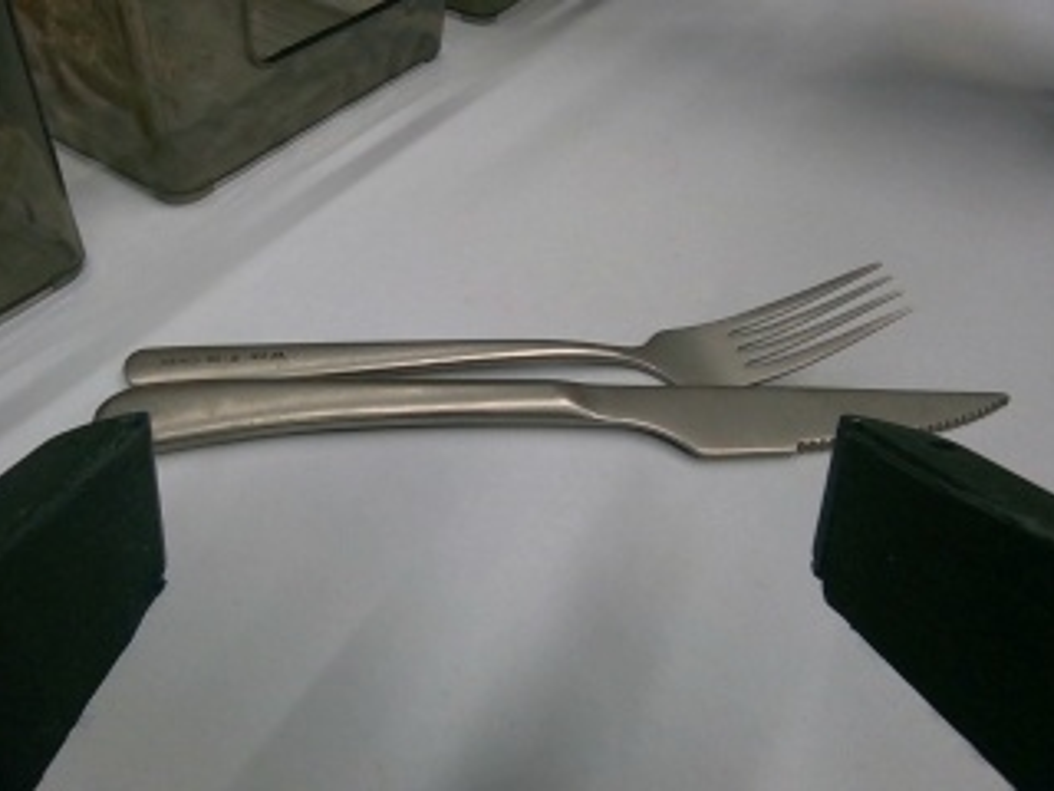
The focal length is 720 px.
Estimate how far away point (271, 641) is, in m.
0.134
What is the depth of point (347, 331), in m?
0.192
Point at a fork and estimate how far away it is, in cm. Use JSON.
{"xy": [736, 351], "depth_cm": 19.7}
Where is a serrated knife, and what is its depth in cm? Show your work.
Pixel: (722, 420)
Edge pixels: (97, 412), (963, 422)
Size in pixels = sqrt((963 - 97)^2 + (422 - 412)^2) = 866 px
Actual size: about 21.6 cm
Depth = focal length * actual size / size in pixels = 720 * 21.6 / 866 = 18.0 cm
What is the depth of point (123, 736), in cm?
12.1
